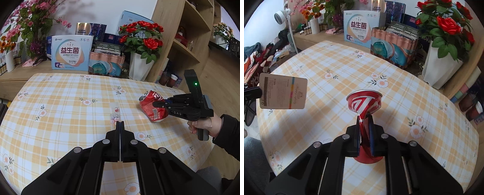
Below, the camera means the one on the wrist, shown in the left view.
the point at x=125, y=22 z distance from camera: 21.5 inches.
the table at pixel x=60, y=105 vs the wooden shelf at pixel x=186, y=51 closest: The table.
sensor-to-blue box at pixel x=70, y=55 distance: 18.7 inches.
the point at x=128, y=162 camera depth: 7.7 inches.
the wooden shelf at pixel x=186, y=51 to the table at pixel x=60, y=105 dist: 34.1 inches.
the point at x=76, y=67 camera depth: 21.1 inches.
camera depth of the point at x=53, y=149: 6.4 inches.
